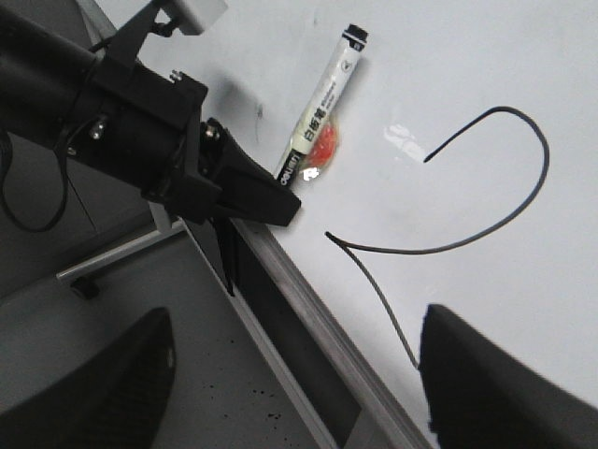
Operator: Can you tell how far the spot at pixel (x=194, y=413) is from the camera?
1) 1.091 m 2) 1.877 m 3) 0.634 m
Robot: 1
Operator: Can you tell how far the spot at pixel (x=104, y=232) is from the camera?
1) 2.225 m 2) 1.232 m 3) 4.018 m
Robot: 2
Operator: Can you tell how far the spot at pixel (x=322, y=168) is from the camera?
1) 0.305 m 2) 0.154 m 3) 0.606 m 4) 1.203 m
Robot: 1
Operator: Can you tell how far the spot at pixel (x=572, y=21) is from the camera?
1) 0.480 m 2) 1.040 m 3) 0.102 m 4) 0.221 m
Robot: 4
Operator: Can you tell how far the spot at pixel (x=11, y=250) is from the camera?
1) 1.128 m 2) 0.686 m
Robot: 1
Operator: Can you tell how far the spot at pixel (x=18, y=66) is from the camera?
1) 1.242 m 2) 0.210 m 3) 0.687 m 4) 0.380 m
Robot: 2
